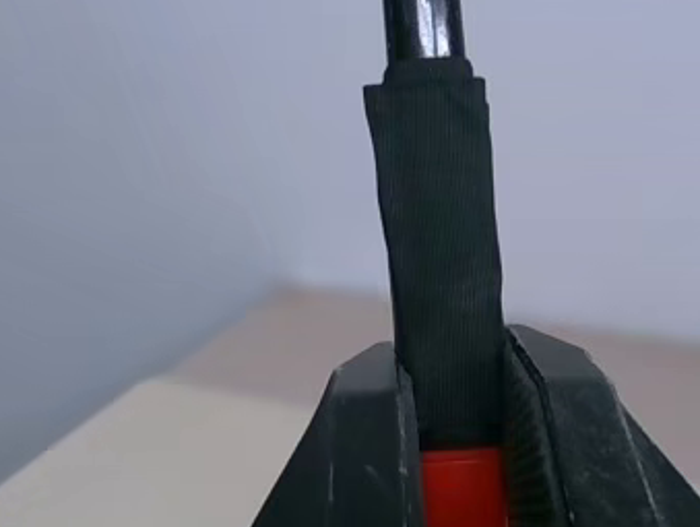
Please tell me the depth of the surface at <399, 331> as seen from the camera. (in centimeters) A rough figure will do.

10 cm.

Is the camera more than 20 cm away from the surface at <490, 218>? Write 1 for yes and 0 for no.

0

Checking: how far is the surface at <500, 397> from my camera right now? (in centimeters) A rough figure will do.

9 cm.

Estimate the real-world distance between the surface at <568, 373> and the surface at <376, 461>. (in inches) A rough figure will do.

1 in.

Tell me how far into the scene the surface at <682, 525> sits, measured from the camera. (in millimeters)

63 mm.

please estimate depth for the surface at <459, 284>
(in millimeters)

94 mm.

